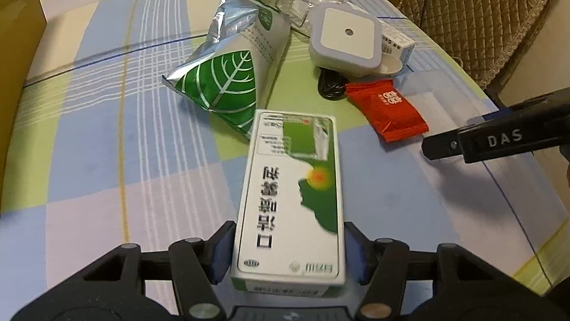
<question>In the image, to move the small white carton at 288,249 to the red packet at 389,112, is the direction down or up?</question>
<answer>up</answer>
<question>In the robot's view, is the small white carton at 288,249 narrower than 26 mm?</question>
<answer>no</answer>
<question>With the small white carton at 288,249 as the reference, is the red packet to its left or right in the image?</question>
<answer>right</answer>
